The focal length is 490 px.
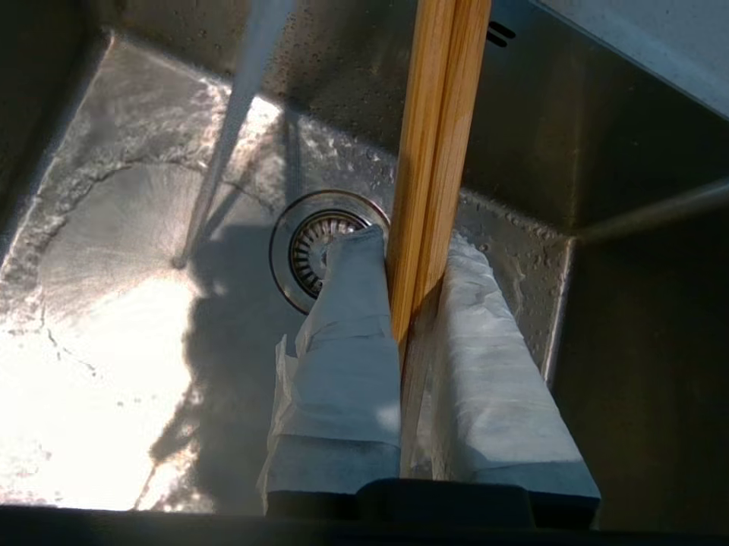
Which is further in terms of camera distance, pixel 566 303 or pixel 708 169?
pixel 566 303

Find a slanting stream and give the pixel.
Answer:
(229, 137)

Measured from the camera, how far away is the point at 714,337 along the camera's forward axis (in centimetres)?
36.0

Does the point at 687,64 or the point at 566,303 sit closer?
the point at 687,64

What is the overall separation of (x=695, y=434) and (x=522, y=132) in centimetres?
25.9

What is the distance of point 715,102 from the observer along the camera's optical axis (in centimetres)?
31.3

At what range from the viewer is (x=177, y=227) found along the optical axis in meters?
0.407

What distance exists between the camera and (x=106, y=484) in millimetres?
359

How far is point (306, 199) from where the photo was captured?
448mm

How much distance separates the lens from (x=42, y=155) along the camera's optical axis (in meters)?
0.376

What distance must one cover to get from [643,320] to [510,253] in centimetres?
13.8

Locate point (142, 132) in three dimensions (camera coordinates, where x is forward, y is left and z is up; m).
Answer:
(0.408, 0.187, 0.118)

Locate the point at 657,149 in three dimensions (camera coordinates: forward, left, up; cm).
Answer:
(36.7, -22.0, 9.3)

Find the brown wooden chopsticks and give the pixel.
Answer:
(437, 137)

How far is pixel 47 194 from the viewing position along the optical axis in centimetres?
37.7

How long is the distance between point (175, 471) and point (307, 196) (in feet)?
0.831

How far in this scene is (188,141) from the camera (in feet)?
1.377
